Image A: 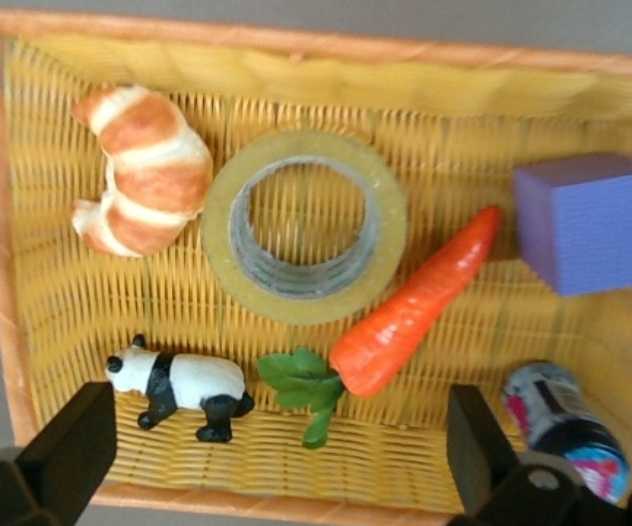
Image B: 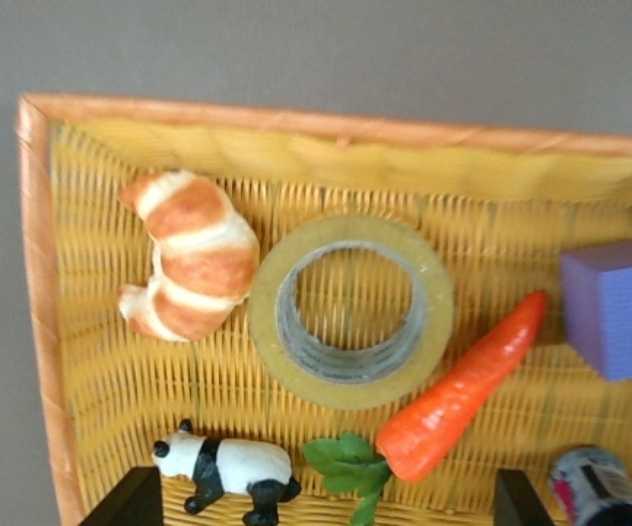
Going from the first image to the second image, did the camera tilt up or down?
Up
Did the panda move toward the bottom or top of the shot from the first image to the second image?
Bottom
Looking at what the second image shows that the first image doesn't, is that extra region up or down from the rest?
Up
